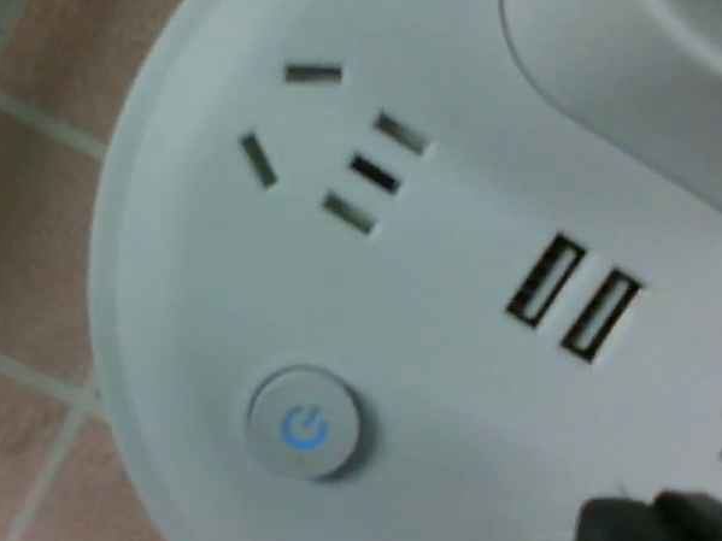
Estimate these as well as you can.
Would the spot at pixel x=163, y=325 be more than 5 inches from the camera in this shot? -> yes
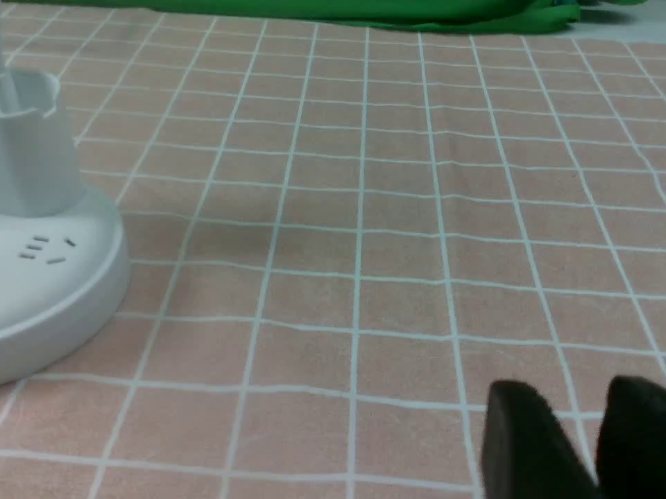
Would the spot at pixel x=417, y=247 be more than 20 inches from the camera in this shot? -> no
